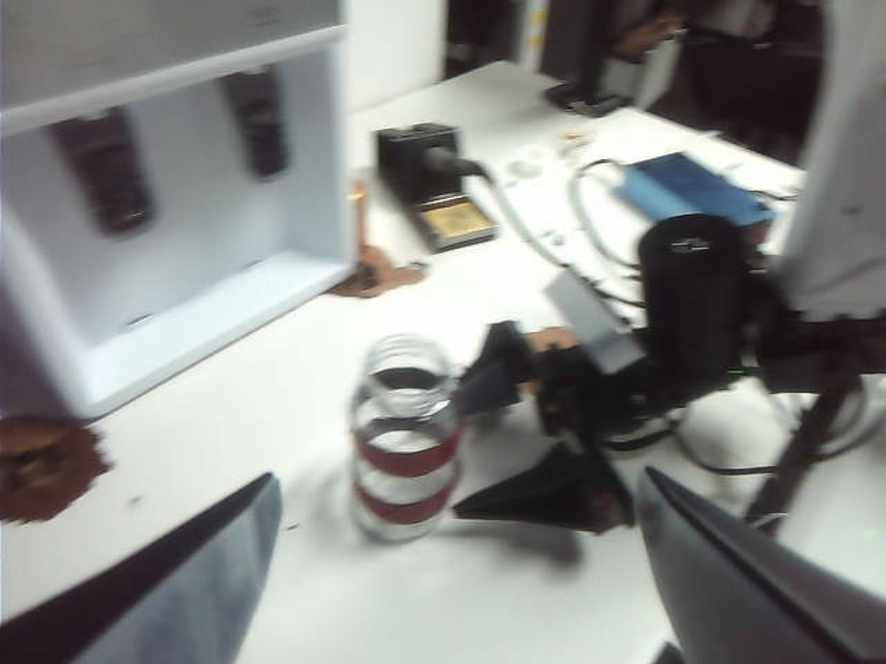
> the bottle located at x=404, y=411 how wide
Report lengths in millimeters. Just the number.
57
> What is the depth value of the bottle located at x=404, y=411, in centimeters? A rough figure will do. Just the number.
32
